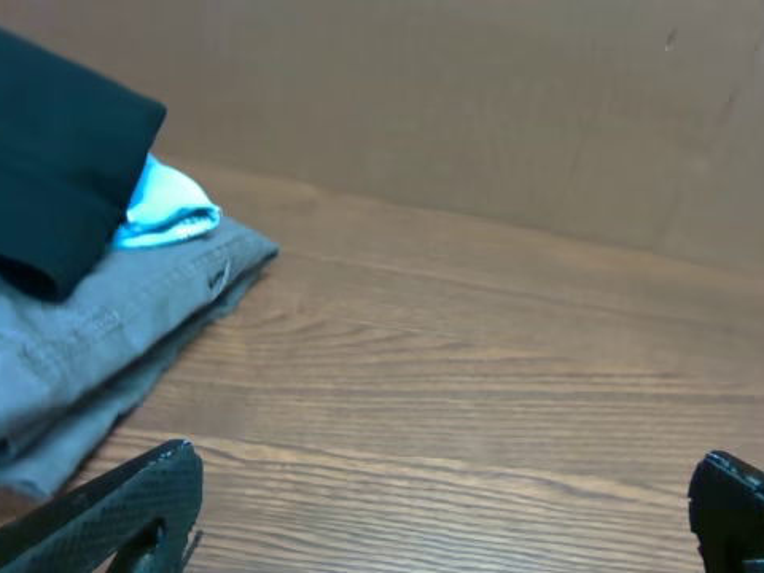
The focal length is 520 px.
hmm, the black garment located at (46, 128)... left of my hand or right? left
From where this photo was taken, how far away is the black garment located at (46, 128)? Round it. 28 cm
